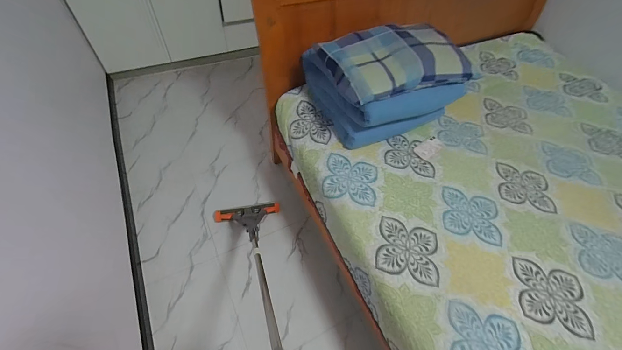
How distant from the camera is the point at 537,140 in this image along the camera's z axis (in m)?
1.178

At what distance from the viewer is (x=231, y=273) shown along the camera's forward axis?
132.1 cm

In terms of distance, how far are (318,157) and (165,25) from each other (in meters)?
1.568

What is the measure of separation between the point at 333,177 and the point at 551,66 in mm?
1256

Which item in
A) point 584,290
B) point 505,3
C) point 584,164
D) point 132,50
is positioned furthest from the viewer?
point 132,50

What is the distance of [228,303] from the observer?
1.256m

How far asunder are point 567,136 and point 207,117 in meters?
1.913

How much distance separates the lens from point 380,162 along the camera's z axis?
3.668 ft

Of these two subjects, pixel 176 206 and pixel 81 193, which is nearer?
pixel 81 193

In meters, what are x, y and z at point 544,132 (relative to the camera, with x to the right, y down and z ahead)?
(0.971, -0.176, 1.174)

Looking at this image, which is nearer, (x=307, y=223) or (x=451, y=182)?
(x=451, y=182)

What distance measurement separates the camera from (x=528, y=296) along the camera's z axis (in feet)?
2.849

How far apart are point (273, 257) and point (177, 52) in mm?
1614

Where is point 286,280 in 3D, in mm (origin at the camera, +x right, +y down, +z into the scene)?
(-114, 501, 1342)

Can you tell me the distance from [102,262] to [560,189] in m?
1.860

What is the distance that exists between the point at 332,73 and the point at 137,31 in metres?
1.539

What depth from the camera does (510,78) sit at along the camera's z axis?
137.9 centimetres

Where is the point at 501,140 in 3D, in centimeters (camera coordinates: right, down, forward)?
(80.8, -14.5, 119.4)

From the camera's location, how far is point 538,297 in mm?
866

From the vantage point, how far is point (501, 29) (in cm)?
147.1

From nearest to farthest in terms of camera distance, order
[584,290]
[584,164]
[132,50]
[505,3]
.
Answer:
[584,290] → [584,164] → [505,3] → [132,50]

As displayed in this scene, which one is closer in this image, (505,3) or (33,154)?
(33,154)

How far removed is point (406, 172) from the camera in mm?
1100
